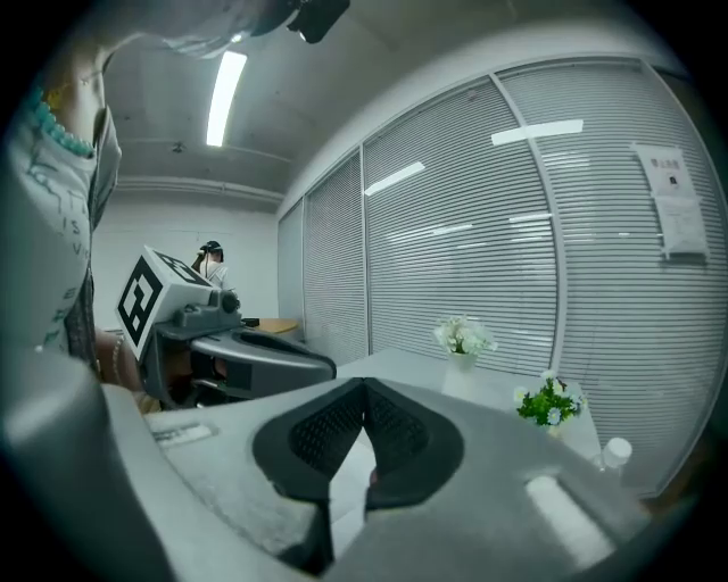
Input: At what distance from the camera does the point at <427, 265> appear?
[A] 610 millimeters
[B] 940 millimeters
Output: B
Input: How much distance separates the camera from the point at <370, 267>?
[A] 1250 millimeters
[B] 3716 millimeters
[C] 2155 millimeters
Output: A
Input: Distance of the point at <336, 348> from the lens?
[A] 1004 millimeters
[B] 1594 millimeters
[C] 398 millimeters
[D] 632 millimeters
Output: B
Input: What's the camera's distance to the point at <454, 325>?
[A] 703 millimeters
[B] 110 millimeters
[C] 379 millimeters
[D] 204 millimeters
Output: C
Input: Based on this photo, what's the distance between the point at <336, 348> and the point at <370, 267>?
[A] 869 millimeters
[B] 1479 millimeters
Output: A
Input: Please tell me the depth of the point at <487, 216> as seen from the camera.
[A] 693 millimeters
[B] 77 millimeters
[C] 333 millimeters
[D] 160 millimeters
Output: A
Input: Is the point at <322, 243> in excess of 2000 millimeters from the lens?
[A] Yes
[B] No
Output: B
Input: What's the as-the-crow-flies distance from the point at <427, 265> to the point at <487, 216>?
[A] 90 millimeters
[B] 867 millimeters
[C] 407 millimeters
[D] 191 millimeters
Output: C
